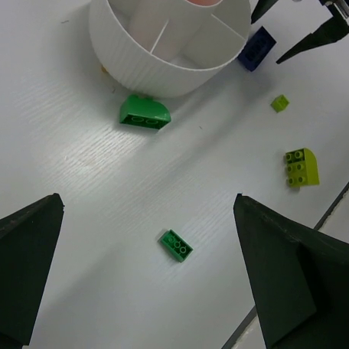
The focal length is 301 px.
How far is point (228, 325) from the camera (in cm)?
32.9
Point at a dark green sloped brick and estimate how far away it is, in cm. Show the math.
Pixel: (144, 112)
Edge pixels: (120, 107), (170, 116)
Span in the image = √((170 − 120)² + (116 − 107)²) = 51 px
Actual span ≈ 5.2 cm
Depth = focal length × actual span ÷ span in the image = 301 × 5.2 ÷ 51 = 30.7 cm
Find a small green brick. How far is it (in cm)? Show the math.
Pixel: (176, 244)
Edge pixels: (163, 233), (186, 256)
Span in the image = √((186 − 163)² + (256 − 233)²) = 33 px
Actual span ≈ 3.6 cm
Depth = focal length × actual span ÷ span in the image = 301 × 3.6 ÷ 33 = 32.8 cm
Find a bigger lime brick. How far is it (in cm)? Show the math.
Pixel: (301, 168)
Edge pixels: (298, 149), (303, 186)
Span in the image = √((303 − 298)² + (186 − 149)²) = 37 px
Actual span ≈ 4.7 cm
Depth = focal length × actual span ÷ span in the image = 301 × 4.7 ÷ 37 = 38.2 cm
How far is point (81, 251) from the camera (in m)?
0.286
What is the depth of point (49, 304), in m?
0.268
